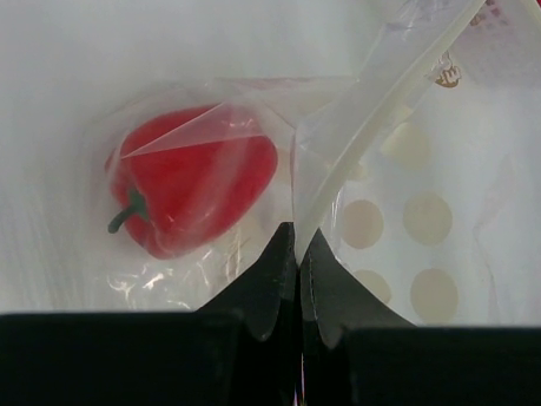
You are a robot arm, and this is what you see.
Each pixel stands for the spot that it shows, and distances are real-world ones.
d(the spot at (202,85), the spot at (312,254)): 22 cm
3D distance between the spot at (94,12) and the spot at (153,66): 5 cm
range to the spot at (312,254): 12 cm
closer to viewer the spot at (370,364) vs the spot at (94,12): the spot at (370,364)
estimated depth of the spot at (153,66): 29 cm
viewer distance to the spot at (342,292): 9 cm
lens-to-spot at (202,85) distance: 30 cm
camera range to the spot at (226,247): 31 cm
